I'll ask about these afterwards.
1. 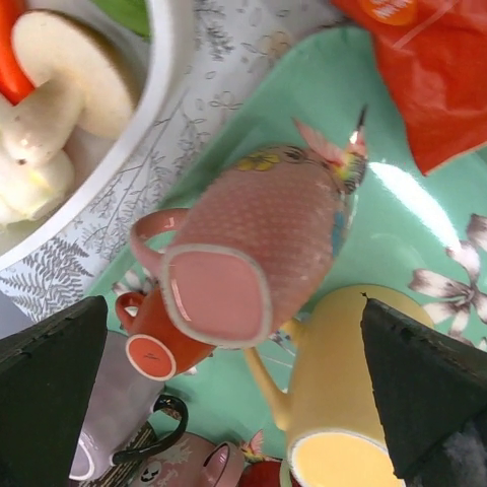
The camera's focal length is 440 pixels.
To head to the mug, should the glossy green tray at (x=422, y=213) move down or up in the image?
Down.

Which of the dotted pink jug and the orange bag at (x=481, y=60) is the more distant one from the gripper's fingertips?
The orange bag.

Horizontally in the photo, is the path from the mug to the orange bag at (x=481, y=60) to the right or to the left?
Right.

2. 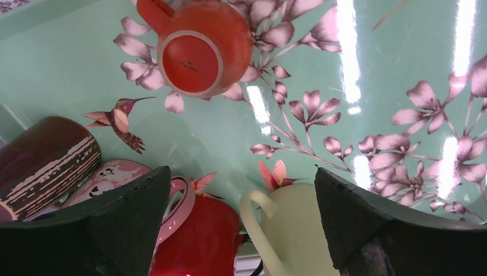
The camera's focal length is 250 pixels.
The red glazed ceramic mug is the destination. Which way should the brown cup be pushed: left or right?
Right.

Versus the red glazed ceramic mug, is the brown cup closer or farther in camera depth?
Farther.

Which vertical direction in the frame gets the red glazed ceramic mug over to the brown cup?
Down.

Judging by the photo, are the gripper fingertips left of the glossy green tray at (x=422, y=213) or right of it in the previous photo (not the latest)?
Left.

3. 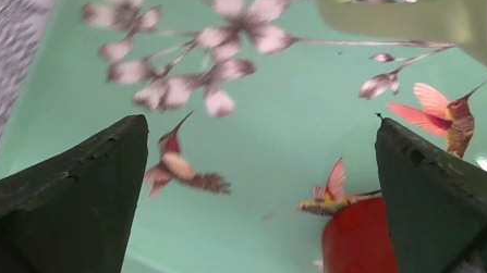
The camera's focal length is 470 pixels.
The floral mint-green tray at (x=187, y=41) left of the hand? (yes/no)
Yes.

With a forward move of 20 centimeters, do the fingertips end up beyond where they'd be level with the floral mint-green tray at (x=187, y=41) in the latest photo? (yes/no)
Yes.

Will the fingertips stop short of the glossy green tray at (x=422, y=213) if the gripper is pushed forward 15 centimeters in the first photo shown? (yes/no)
No.

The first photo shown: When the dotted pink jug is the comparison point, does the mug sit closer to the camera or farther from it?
Farther.

